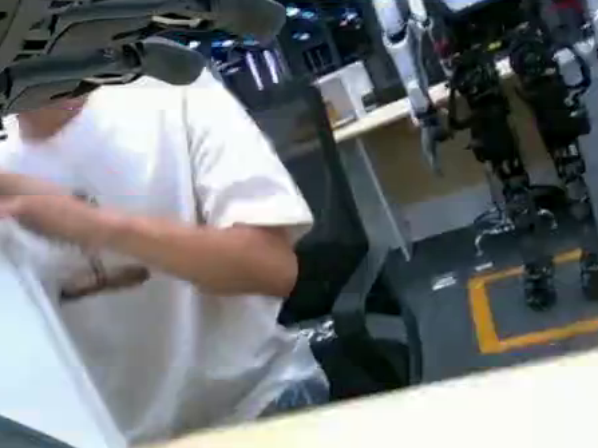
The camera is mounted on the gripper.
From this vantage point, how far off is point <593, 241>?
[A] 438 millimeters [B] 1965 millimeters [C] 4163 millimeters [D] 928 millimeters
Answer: [B] 1965 millimeters
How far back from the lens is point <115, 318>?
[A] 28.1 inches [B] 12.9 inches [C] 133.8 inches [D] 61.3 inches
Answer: [A] 28.1 inches
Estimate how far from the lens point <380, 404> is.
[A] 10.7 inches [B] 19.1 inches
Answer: [B] 19.1 inches
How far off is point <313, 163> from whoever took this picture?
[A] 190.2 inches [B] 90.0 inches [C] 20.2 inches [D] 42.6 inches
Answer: [D] 42.6 inches
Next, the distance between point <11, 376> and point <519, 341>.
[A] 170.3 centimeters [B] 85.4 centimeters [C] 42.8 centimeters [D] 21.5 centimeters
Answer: [A] 170.3 centimeters
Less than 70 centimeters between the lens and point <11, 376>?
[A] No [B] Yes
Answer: [B] Yes
